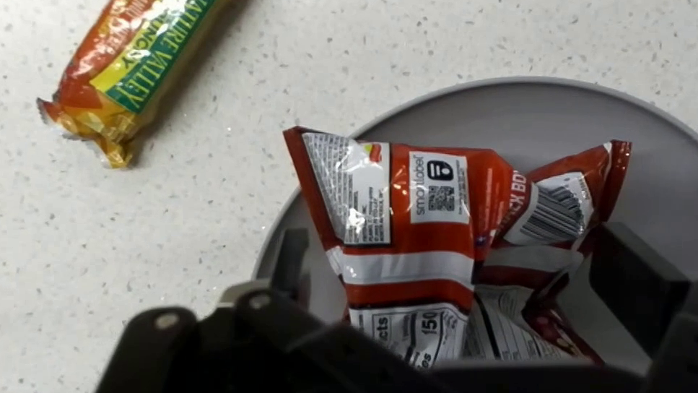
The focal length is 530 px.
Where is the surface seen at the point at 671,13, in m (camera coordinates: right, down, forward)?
(0.148, -0.084, 0.242)

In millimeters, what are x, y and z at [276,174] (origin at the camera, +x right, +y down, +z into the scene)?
(-36, -11, 261)

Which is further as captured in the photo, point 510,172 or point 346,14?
point 346,14

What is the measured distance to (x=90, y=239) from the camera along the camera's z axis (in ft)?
0.882

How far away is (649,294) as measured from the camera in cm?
13.0

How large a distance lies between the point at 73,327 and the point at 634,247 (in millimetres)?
266

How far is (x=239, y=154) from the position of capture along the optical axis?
25.9cm

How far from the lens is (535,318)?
0.236 metres

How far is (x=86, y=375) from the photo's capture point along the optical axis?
0.284 m

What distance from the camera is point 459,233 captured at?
20.1 cm

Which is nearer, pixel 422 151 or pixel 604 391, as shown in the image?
pixel 604 391

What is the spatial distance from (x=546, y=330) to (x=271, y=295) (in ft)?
0.530

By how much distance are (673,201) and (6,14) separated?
0.330 meters

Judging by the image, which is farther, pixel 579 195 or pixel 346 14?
pixel 346 14

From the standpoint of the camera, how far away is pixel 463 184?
8.03 inches

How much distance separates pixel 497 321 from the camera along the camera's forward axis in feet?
0.710

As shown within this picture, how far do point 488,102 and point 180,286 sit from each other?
17.9 cm

